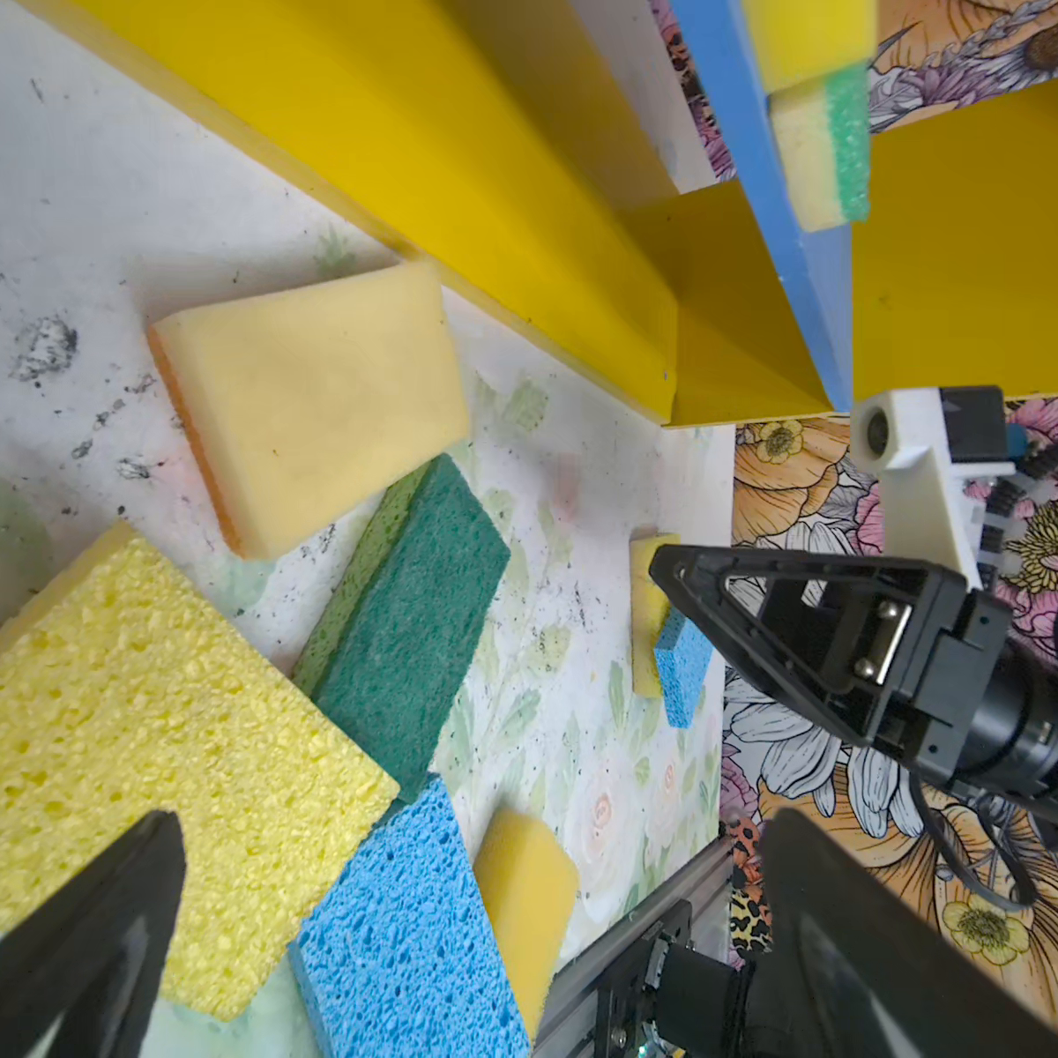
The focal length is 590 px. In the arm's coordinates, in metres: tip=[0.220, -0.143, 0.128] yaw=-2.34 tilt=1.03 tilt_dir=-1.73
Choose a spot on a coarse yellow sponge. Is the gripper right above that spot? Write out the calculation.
Coarse yellow sponge: at (118, 707)
Where the gripper would land: (168, 740)
Error right in the picture ≈ -0.012 m
Error up in the picture ≈ 0.009 m
Picture right, in the arm's axes = (cos(yaw), sin(yaw)) = (cos(-2.34), sin(-2.34)) = (-0.696, -0.718)
Picture up, in the arm's axes = (-sin(yaw), cos(yaw)) = (0.718, -0.696)
Move = error right × picture right + error up × picture up = -0.012 × (-0.696, -0.718) + 0.009 × (0.718, -0.696) = (0.015, 0.002) m
New position = tip + move = (0.220, -0.143) + (0.015, 0.002) = (0.235, -0.141) m
Length of the move = √(0.015² + 0.002²) = 0.015 m
Lined up (within 0.02 m)? 0.015 < 0.02, so yes
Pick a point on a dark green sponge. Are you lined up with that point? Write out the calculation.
Dark green sponge: at (383, 666)
Where the gripper would land: (168, 740)
Error right in the picture ≈ 0.083 m
Error up in the picture ≈ 0.003 m
Picture right, in the arm's axes = (cos(yaw), sin(yaw)) = (cos(-2.34), sin(-2.34)) = (-0.696, -0.718)
Picture up, in the arm's axes = (-sin(yaw), cos(yaw)) = (0.718, -0.696)
Move = error right × picture right + error up × picture up = 0.083 × (-0.696, -0.718) + 0.003 × (0.718, -0.696) = (-0.056, -0.062) m
New position = tip + move = (0.220, -0.143) + (-0.056, -0.062) = (0.164, -0.205) m
Length of the move = √((-0.056)² + (-0.062)²) = 0.084 m
Lined up (within 0.02 m)? 0.084 ≥ 0.02, so no
